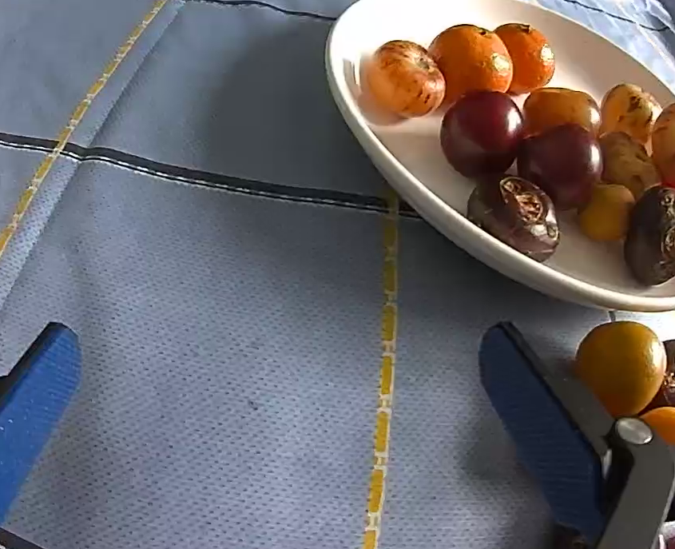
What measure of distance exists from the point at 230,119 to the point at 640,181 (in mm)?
207

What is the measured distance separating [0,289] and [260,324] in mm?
103

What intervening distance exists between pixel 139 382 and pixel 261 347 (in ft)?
0.14

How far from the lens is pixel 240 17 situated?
28.7 cm

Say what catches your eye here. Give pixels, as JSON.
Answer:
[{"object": "plate", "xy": [351, 81]}]

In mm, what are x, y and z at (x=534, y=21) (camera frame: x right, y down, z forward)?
(151, -177, 306)

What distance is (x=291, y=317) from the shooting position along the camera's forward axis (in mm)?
179

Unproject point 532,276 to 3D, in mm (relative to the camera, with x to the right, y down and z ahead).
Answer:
(69, 2, 164)

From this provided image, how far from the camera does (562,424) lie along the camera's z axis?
8.3 centimetres

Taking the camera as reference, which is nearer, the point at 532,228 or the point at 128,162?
the point at 532,228

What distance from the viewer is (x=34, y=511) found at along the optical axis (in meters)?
0.12

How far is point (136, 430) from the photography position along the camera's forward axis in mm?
146

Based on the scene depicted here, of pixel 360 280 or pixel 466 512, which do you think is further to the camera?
pixel 360 280

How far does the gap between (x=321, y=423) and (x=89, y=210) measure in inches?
4.98

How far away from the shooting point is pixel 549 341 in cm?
19.1

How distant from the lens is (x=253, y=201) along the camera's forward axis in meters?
0.20

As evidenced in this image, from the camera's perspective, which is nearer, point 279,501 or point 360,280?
point 279,501

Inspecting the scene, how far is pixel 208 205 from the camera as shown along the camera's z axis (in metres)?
0.20
